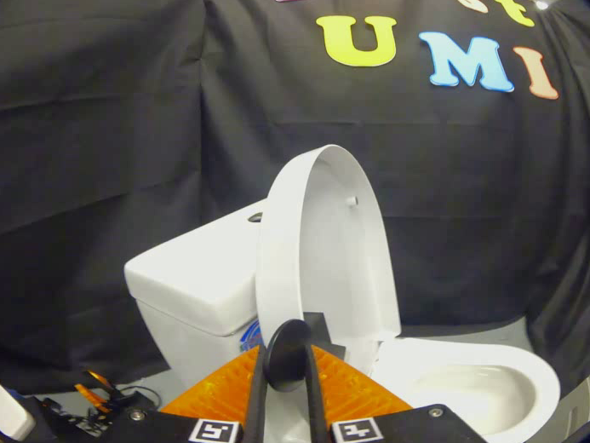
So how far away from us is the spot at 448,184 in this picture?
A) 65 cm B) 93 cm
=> B)
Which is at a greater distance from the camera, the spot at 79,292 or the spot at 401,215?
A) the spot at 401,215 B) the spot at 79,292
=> A)
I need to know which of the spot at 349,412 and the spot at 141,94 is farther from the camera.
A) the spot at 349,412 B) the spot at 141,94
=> B)
